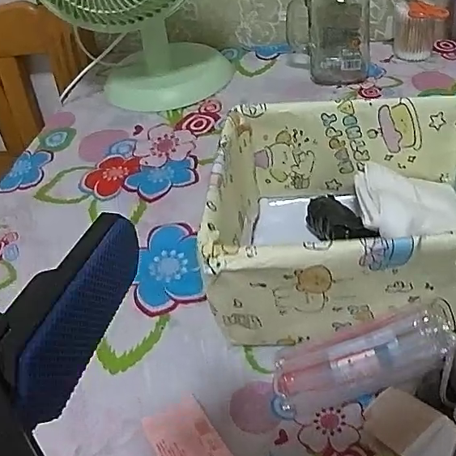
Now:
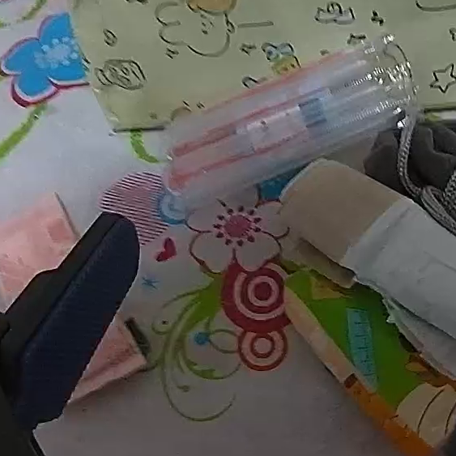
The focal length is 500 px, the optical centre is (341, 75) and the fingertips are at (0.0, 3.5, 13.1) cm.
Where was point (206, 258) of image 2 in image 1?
[309, 442]
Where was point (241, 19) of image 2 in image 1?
[334, 295]
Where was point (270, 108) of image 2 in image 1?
[354, 352]
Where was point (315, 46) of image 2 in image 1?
[384, 303]
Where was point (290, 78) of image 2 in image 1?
[367, 328]
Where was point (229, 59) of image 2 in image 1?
[323, 314]
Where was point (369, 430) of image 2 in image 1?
out of view
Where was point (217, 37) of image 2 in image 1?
[315, 303]
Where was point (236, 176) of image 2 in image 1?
[331, 397]
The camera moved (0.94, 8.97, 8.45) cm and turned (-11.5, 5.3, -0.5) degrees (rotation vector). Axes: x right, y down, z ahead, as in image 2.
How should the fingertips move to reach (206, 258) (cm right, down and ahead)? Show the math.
Same point in image 1: (309, 442)
Lens distortion: significant, but it mostly cancels in the depth
Corrected for the turn = (309, 442) rotated by (11.5, -5.3, 0.5) degrees = (266, 308)
Disparity in x = 266 - 206 = 60 px
Pixels from centre = 266 - 341 = -75 px
Depth = (focal length * move right - pixels from centre * move ahead) / disparity = (500 * 0.94 - (-75) * 8.45) / 60 = (470 - (-633.75)) / 60 = 1103.75 / 60 = 18.4 cm
Right of the camera ≈ -5.3 cm
Down from the camera ≈ 7.2 cm
Offset = (right, down, depth) - fingertips = (-5.3, 7.2, 18.4) - (0.0, 3.5, 13.1) = (-5.3, 3.7, 5.3) cm
Between the fingers? no
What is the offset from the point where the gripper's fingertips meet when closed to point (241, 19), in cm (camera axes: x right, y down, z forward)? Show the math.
Same point in image 1: (334, 295)
Lens distortion: too large to triangulate
Estimated depth ≈ 19.2 cm
Right of the camera = (x - centre x) * depth / focal length = (241 - 341) * 19.2 / 500 = -3.8 cm
Down from the camera = (y - centre y) * depth / focal length = (19 - 75) * 19.2 / 500 = -2.2 cm
Offset = (right, down, depth) - fingertips = (-3.8, -2.2, 19.2) - (0.0, 3.5, 13.1) = (-3.8, -5.7, 6.1) cm
Between the fingers? no
